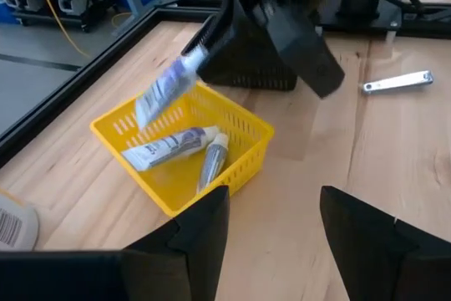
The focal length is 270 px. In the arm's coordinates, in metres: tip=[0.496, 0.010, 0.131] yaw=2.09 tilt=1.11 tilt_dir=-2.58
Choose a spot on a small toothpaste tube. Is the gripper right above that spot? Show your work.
Small toothpaste tube: at (217, 149)
Where the gripper would land: (279, 296)
Gap right in the picture ≈ -0.051 m
Gap up in the picture ≈ 0.122 m
Picture right, in the arm's axes = (cos(yaw), sin(yaw)) = (cos(2.09), sin(2.09)) = (-0.496, 0.868)
Picture up, in the arm's axes = (-sin(yaw), cos(yaw)) = (-0.868, -0.496)
Move = gap right * picture right + gap up * picture up = -0.051 * (-0.496, 0.868) + 0.122 * (-0.868, -0.496) = (-0.081, -0.105) m
Goal = tip + move = (0.496, 0.010) + (-0.081, -0.105) = (0.415, -0.095) m
Distance to move = sqrt((-0.081)^2 + (-0.105)^2) = 0.133 m
Lined up (within 0.02 m)? 0.133 >= 0.02, so no
